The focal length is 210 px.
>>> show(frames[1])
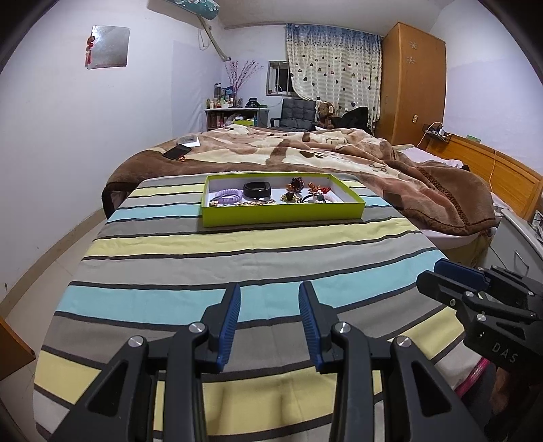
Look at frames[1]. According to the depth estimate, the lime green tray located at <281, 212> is 31.6 centimetres from the camera.
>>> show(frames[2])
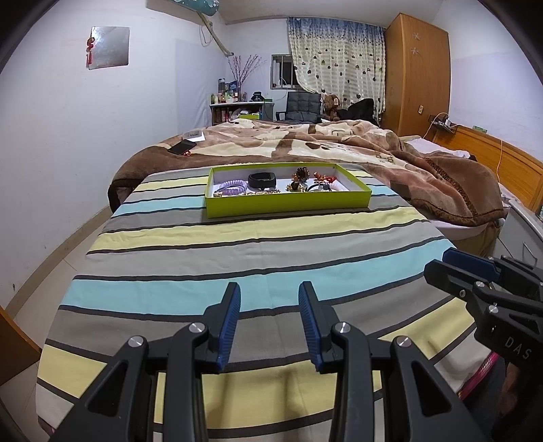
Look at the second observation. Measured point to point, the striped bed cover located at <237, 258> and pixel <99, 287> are 17.6 centimetres apart.
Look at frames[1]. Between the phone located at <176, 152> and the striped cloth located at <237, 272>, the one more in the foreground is the striped cloth.
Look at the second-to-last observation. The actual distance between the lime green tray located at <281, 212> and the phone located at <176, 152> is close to 79.4 centimetres.
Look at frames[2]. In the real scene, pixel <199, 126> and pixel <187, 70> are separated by 74.5 centimetres, point to point.
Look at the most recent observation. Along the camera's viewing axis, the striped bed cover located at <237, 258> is 23.4 centimetres out.
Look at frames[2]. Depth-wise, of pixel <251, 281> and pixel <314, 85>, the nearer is pixel <251, 281>.
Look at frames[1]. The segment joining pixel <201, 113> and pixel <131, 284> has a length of 264.7 centimetres.
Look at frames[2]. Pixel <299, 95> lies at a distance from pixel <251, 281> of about 273.9 centimetres.
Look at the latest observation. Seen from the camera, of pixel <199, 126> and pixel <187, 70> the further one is pixel <199, 126>.
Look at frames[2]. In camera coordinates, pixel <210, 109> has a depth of 229.1 centimetres.
